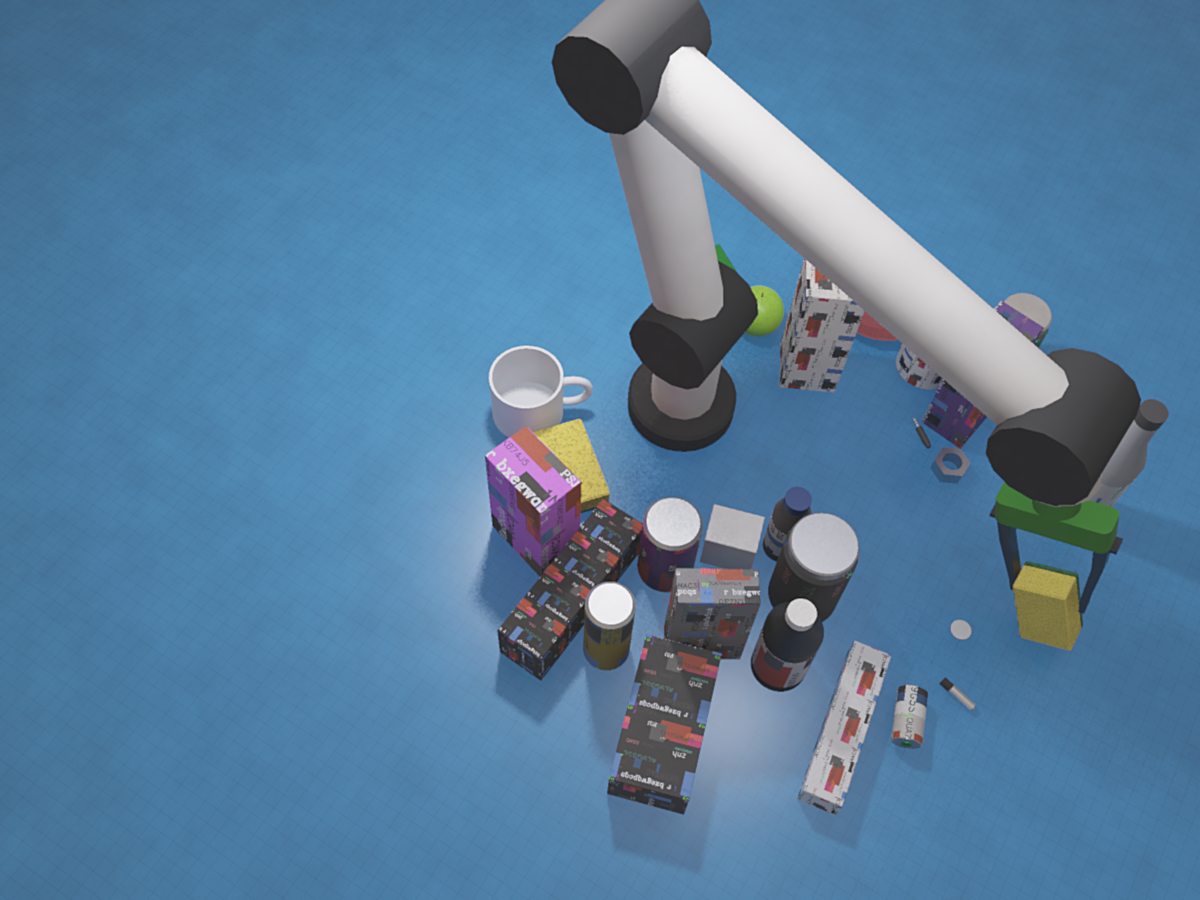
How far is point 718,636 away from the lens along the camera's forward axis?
1.317 meters

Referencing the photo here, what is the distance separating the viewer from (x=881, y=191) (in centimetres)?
173.7

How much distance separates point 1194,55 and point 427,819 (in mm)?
1619

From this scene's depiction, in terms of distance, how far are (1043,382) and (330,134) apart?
1.097 metres

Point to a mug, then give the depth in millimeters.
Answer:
(529, 387), 1549 millimeters

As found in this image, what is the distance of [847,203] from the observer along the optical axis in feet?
3.638

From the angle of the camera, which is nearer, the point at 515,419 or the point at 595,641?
the point at 595,641

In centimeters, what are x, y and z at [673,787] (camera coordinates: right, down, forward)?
(7.5, 34.6, 124.4)

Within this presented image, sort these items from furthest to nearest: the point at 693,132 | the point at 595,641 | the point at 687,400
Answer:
1. the point at 687,400
2. the point at 595,641
3. the point at 693,132

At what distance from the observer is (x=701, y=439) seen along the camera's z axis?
4.887 ft

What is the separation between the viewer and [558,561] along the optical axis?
136.0 cm

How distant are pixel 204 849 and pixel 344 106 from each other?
3.484 ft

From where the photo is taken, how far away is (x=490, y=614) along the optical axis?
1398mm

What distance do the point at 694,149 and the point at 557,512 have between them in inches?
16.31

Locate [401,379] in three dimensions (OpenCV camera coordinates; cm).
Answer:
(-25.4, -9.0, 155.5)

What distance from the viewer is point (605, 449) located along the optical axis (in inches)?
59.52

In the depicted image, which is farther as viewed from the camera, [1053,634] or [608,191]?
[608,191]

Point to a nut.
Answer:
(954, 458)

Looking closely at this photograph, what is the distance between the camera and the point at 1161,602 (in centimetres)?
143.1
